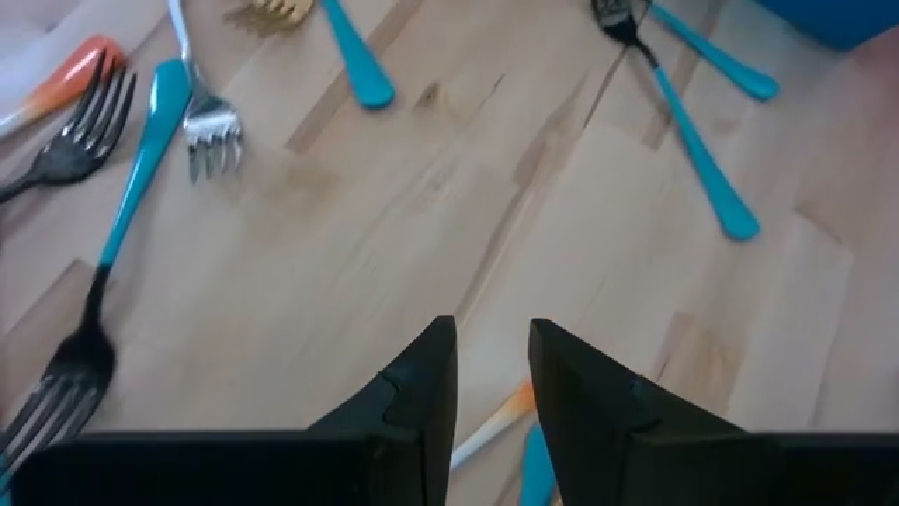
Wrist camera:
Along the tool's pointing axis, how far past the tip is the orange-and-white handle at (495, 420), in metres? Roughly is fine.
0.08 m
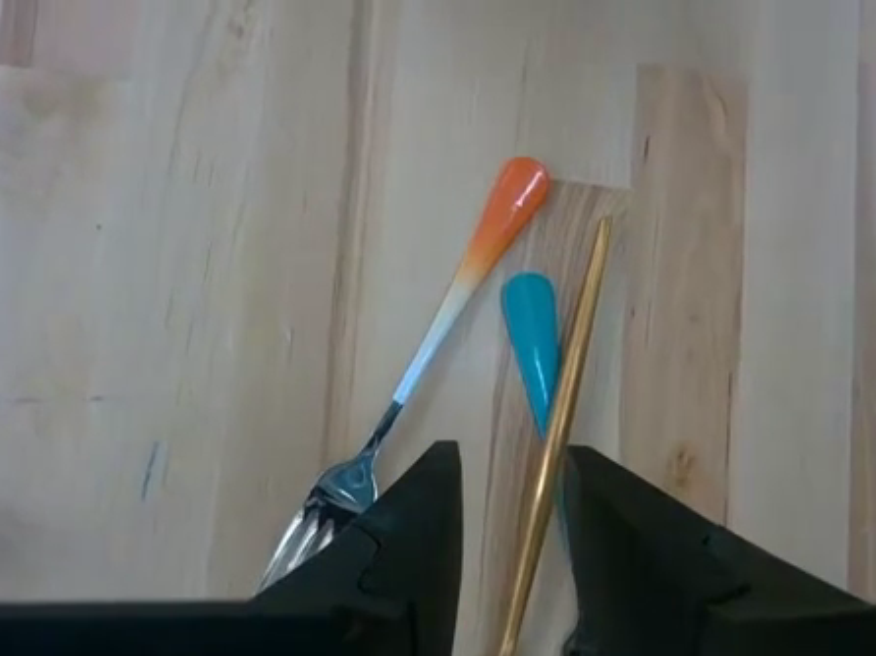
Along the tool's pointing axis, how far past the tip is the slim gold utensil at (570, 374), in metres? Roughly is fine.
0.10 m
